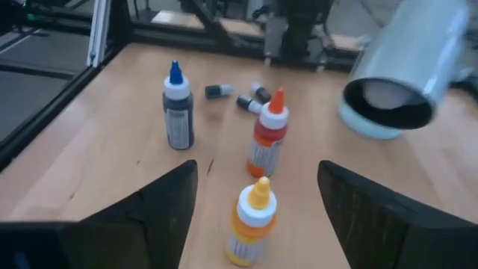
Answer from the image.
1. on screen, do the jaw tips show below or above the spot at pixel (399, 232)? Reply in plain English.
In the image, the jaw tips are above the spot at pixel (399, 232).
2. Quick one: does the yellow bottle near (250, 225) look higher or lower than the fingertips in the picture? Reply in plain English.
The yellow bottle near (250, 225) is lower in the picture.
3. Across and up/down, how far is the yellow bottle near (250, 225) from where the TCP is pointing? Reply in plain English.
2 millimeters left and 65 millimeters down should do it.
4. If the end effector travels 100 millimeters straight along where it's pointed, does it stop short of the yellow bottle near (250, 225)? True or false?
False.
